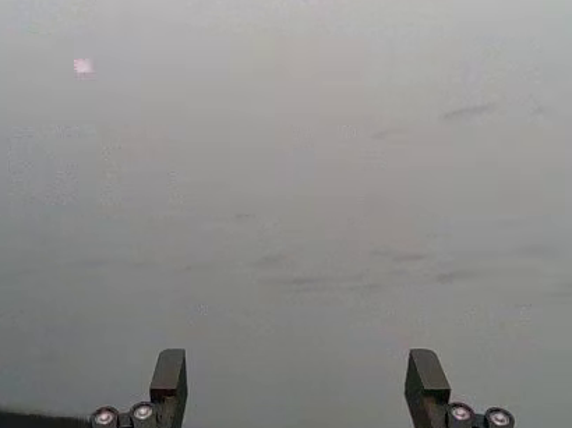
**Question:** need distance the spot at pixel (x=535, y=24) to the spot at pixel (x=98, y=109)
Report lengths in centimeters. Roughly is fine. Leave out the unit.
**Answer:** 35

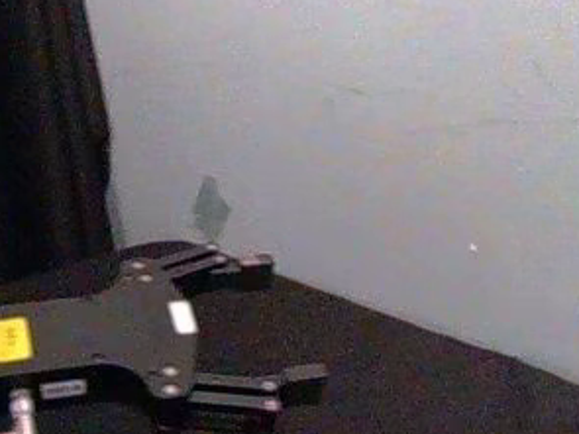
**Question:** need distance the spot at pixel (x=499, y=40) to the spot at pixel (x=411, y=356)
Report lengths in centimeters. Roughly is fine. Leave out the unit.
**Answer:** 23

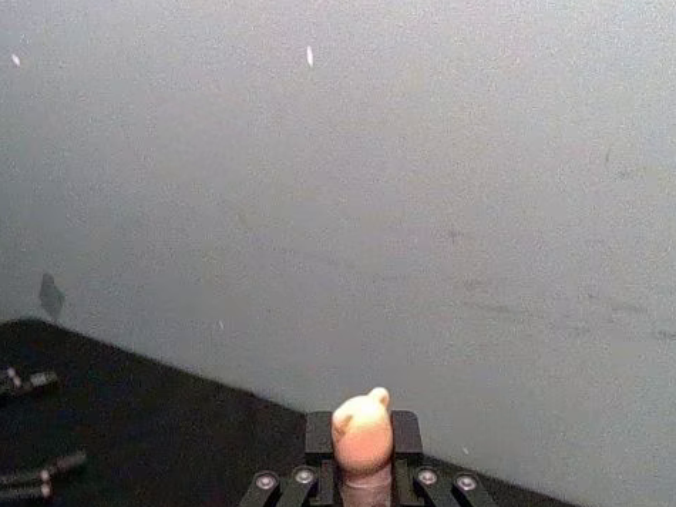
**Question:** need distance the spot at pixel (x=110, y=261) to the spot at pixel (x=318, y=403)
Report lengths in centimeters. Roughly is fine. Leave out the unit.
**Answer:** 33

